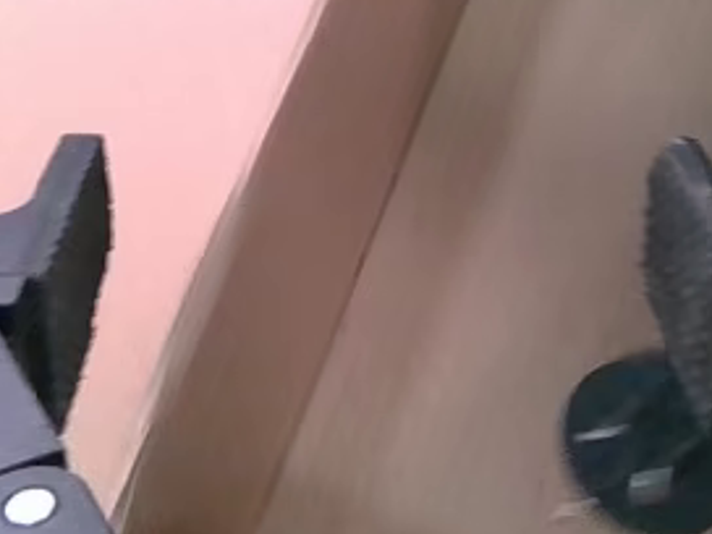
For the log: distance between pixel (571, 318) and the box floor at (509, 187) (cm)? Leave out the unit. 3
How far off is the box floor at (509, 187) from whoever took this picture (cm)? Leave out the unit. 26
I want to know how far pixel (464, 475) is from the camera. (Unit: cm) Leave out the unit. 26
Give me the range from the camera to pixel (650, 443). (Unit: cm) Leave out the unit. 23
